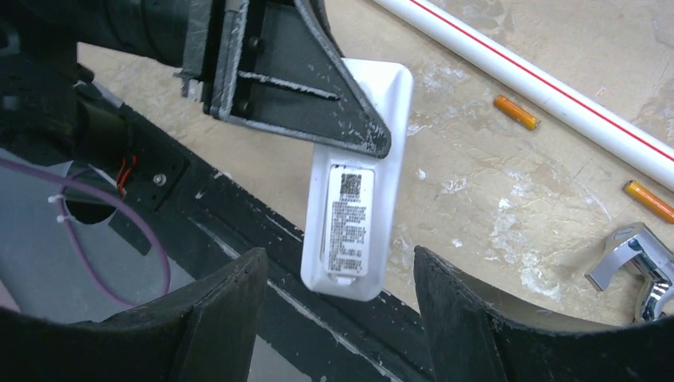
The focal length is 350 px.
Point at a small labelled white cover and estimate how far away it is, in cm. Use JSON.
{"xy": [354, 179], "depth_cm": 17.9}
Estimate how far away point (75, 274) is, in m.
0.400
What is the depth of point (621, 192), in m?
0.284
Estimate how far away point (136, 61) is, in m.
0.421
